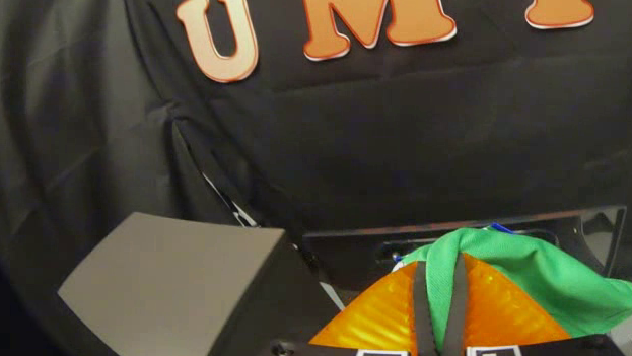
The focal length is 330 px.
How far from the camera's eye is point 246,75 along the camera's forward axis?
962 mm

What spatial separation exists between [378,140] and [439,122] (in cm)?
18.2

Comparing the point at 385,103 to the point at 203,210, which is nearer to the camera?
the point at 385,103

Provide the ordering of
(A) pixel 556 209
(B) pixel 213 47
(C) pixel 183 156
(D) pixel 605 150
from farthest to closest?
1. (C) pixel 183 156
2. (B) pixel 213 47
3. (A) pixel 556 209
4. (D) pixel 605 150

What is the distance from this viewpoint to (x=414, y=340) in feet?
0.29

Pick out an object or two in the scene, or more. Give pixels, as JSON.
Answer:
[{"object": "dark glossy panel", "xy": [600, 231]}, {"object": "green garment", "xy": [569, 286]}]

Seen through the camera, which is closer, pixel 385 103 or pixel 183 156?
pixel 385 103

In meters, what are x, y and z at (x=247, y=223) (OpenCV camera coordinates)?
(-0.312, 0.230, 1.438)

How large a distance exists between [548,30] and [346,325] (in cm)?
76.9

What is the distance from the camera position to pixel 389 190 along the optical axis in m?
0.98

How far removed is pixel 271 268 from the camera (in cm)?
42.4

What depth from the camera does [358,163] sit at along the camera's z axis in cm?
97.0

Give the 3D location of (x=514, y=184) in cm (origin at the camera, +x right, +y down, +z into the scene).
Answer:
(52.6, 3.3, 78.1)

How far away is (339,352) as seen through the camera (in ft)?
0.26

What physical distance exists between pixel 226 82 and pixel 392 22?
584mm

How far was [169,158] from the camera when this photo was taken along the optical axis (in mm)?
1184

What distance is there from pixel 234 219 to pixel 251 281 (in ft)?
3.51

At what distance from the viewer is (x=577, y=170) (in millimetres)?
673
